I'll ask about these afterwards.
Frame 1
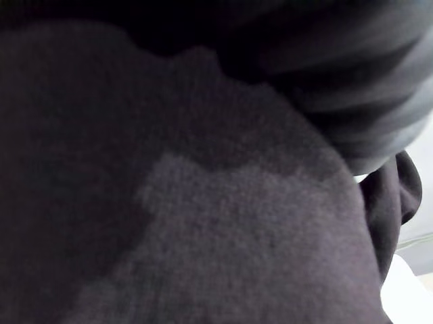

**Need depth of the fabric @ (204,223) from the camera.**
2.2 inches

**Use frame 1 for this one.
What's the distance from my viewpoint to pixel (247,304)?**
2.0 inches

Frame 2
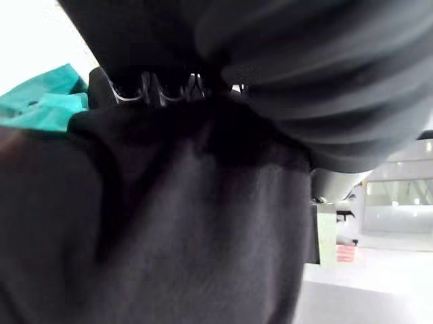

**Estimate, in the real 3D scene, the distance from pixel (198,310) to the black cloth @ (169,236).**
1.1 inches

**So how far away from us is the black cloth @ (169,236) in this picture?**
2.9 inches

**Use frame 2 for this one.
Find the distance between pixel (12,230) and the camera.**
2.8 inches

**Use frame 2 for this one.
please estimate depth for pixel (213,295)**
2.9 inches

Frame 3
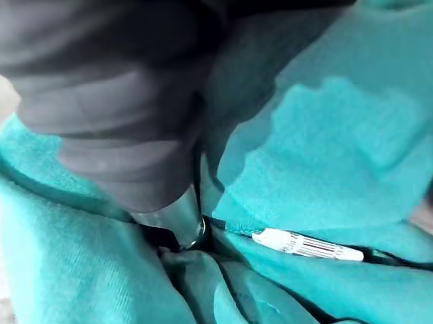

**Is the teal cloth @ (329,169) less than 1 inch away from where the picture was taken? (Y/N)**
N

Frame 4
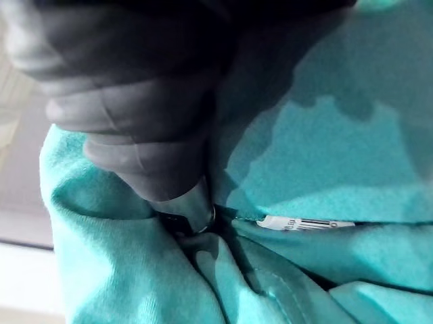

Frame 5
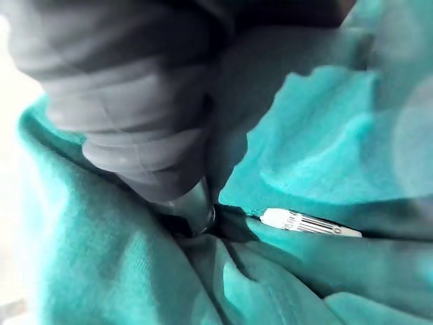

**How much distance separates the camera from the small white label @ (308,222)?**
3.1 inches

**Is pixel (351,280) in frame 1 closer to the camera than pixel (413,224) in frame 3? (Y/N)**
Y

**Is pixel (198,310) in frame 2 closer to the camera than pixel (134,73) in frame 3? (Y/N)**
N

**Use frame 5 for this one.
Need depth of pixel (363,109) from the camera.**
2.4 inches

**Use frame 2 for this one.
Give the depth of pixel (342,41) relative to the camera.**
2.7 inches

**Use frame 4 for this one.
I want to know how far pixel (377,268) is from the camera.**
3.0 inches

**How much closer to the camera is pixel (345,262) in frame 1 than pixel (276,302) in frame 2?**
0.8 inches

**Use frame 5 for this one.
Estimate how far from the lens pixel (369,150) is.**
2.6 inches

